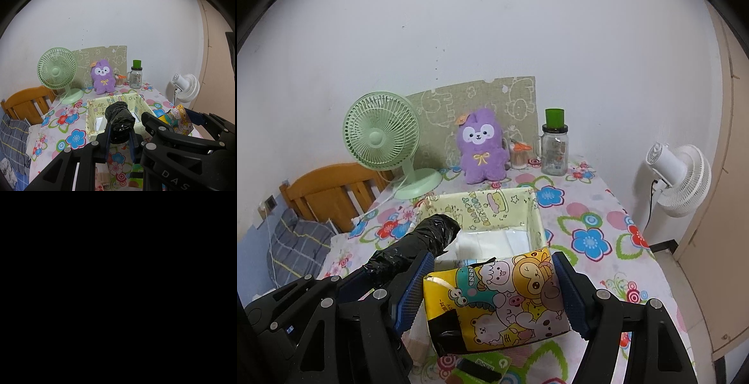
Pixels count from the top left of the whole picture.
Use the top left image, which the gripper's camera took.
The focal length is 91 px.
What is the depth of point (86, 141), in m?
0.282
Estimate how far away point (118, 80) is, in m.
0.590
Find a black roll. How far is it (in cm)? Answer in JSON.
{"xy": [119, 119], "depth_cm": 10.6}
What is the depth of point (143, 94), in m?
0.530
